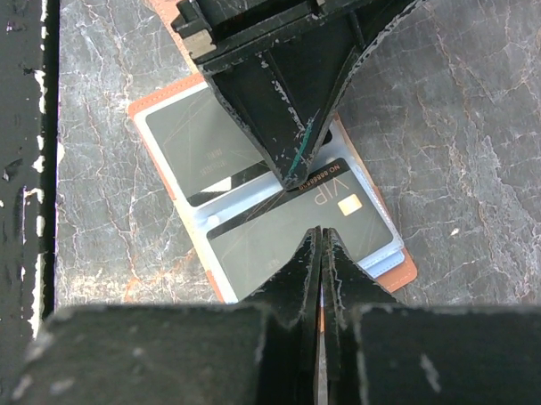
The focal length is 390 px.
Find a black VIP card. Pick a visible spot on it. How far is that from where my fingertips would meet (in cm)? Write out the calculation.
Where the fingertips would meet: at (322, 236), depth ≈ 15.0 cm
Black VIP card: at (256, 239), depth ≈ 20.4 cm
Ahead = object depth - fingertip depth = 20.4 - 15.0 = 5.4 cm
Right of the fingertips ≈ -3.5 cm
Down from the fingertips ≈ 0.8 cm
Total distance = √(ahead² + right² + down²) = √(5.4² + (-3.5)² + 0.8²) = 6.5 cm
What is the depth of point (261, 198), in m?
0.207
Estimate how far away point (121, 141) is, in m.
0.214
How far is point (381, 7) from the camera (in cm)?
14.6
